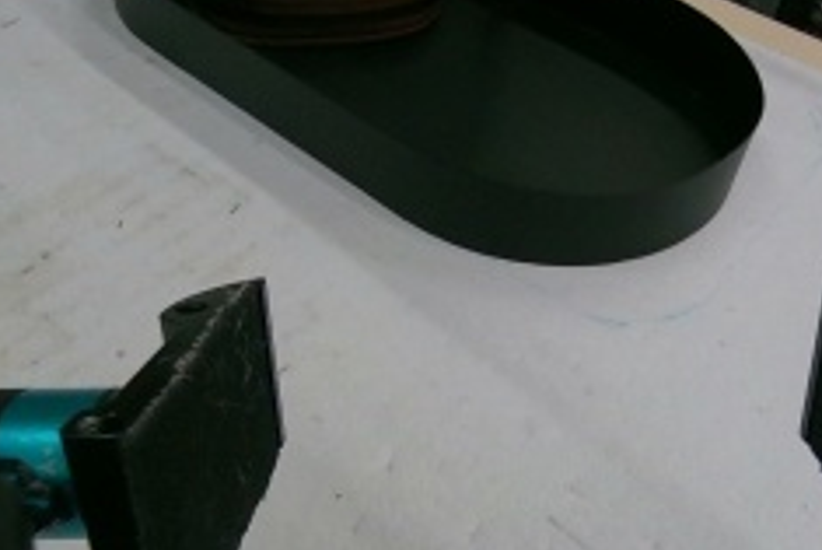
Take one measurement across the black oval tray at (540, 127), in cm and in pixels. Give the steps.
Physical size ≈ 19.2 cm
Edge pixels: (236, 105), (760, 105)
Apparent size = 760 - 236 = 524 px
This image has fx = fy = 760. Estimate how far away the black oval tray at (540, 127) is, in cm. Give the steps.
Distance from the camera = focal length * physical size / apparent size = 760 * 19.2 / 524 = 27.8 cm
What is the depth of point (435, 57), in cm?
32.0
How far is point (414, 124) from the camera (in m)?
0.289
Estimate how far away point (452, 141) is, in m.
0.284
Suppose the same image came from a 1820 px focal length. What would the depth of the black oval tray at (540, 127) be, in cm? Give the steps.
Distance from the camera = focal length * physical size / apparent size = 1820 * 19.2 / 524 = 66.7 cm
